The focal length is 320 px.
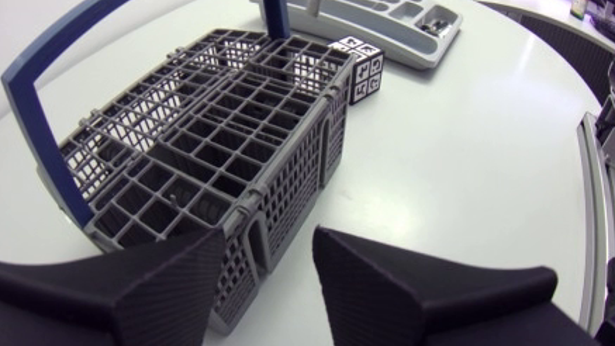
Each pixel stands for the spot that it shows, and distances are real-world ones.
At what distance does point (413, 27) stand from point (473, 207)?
0.333 meters

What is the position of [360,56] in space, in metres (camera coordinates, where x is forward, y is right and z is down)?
(0.365, 0.067, -0.139)

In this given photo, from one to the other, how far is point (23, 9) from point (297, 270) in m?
0.639

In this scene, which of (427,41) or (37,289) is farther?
(427,41)

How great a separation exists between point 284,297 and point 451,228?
164mm

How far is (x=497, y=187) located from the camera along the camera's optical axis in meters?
0.310

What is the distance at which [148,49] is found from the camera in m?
0.512

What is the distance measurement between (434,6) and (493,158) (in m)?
0.407

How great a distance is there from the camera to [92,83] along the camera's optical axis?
44.1 cm

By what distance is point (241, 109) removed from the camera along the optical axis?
0.197 m

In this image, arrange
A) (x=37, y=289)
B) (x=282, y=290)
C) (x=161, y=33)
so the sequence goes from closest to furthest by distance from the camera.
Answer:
(x=37, y=289)
(x=282, y=290)
(x=161, y=33)

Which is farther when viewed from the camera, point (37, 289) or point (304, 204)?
point (304, 204)

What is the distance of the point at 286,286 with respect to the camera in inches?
9.59

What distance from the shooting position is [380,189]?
30.9 cm

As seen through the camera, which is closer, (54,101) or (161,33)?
(54,101)

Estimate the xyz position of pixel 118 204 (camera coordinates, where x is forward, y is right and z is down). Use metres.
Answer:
(0.141, -0.095, 0.018)

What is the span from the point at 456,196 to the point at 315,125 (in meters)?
0.185

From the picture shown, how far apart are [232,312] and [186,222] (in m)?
0.087

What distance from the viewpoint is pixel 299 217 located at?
255mm

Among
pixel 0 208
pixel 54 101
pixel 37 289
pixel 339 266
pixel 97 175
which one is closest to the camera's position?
pixel 37 289

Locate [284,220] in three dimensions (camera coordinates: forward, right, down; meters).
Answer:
(0.212, -0.015, 0.032)

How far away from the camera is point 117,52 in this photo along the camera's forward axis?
51.3 centimetres

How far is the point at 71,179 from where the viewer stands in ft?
0.396
